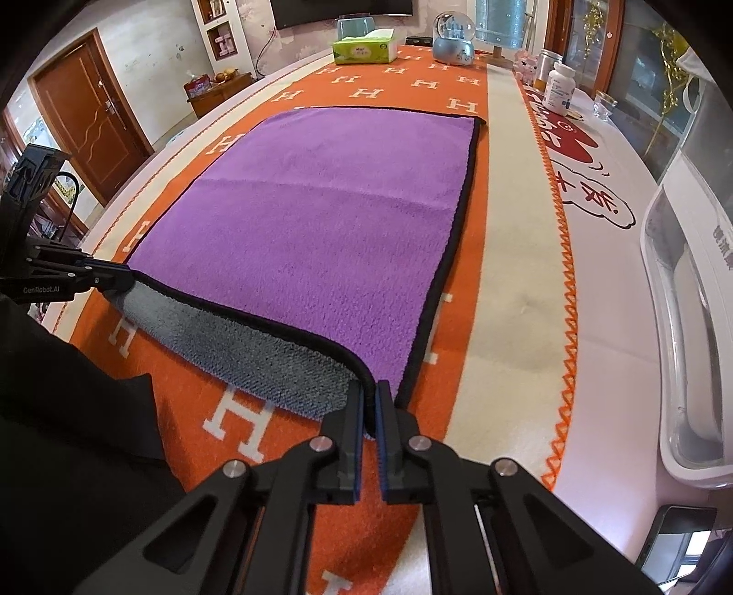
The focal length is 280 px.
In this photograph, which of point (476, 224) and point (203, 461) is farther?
point (476, 224)

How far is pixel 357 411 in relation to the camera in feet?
0.303

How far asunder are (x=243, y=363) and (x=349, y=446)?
0.090 m

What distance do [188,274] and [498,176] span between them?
0.922 ft

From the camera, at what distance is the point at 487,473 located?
6.2cm

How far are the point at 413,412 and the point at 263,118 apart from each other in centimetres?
43.6

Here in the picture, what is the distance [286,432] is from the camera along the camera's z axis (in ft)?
0.444

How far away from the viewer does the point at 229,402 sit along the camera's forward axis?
0.145 meters

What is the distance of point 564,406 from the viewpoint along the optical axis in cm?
12.7

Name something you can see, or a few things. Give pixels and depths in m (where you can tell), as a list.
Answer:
- snow globe [453, 39]
- white plastic bin [687, 320]
- white pill bottle [558, 89]
- orange runner [467, 274]: 0.171 m
- green tissue box [363, 47]

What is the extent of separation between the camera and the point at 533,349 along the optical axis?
14.5 cm

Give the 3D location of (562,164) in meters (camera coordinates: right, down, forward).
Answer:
(0.226, -0.175, 0.233)

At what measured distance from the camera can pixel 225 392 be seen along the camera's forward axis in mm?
147

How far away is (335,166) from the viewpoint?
22.9 cm

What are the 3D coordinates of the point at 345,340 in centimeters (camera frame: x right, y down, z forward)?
(-1.2, 1.4, 15.2)

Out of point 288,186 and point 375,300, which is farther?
point 288,186

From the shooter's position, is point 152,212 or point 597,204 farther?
point 152,212

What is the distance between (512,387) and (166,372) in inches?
8.71
